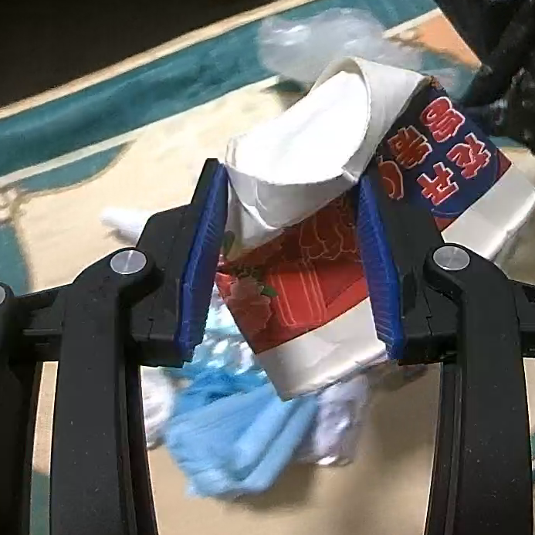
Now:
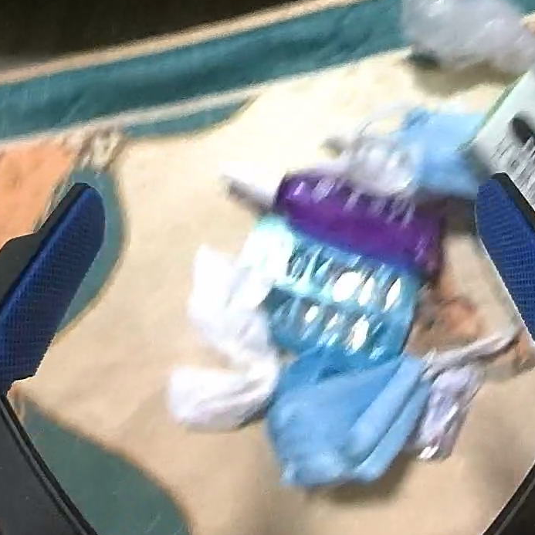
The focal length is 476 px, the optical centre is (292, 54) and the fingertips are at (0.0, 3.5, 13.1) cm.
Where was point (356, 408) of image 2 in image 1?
[238, 427]
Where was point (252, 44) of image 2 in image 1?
[127, 88]
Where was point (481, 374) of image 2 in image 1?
[371, 385]
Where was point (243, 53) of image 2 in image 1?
[119, 98]
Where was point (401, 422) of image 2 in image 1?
[285, 436]
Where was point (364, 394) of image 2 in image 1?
[247, 413]
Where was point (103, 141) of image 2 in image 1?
[3, 197]
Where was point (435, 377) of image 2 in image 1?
[321, 391]
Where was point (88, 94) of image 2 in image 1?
out of view
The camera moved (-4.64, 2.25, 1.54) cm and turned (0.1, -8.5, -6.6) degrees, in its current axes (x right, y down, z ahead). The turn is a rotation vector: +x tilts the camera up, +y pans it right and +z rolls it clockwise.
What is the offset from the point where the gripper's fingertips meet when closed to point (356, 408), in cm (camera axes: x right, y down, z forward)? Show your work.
Same point in image 1: (238, 427)
Lens distortion: too large to triangulate
Estimated depth ≈ 15.7 cm
Right of the camera ≈ 2.6 cm
Down from the camera ≈ 14.8 cm
Offset = (right, down, depth) − fingertips = (2.6, 14.8, 15.7) − (0.0, 3.5, 13.1) = (2.6, 11.3, 2.6) cm
Between the fingers? no
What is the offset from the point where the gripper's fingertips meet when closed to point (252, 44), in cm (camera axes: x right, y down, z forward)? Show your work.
Same point in image 1: (127, 88)
Lens distortion: too large to triangulate
Estimated depth ≈ 33.2 cm
Right of the camera = (x − centre x) × depth / focal length = (252 − 292) × 33.2 / 476 = -2.8 cm
Down from the camera = (y − centre y) × depth / focal length = (44 − 54) × 33.2 / 476 = -0.7 cm
Offset = (right, down, depth) − fingertips = (-2.8, -0.7, 33.2) − (0.0, 3.5, 13.1) = (-2.8, -4.2, 20.1) cm
Between the fingers? no
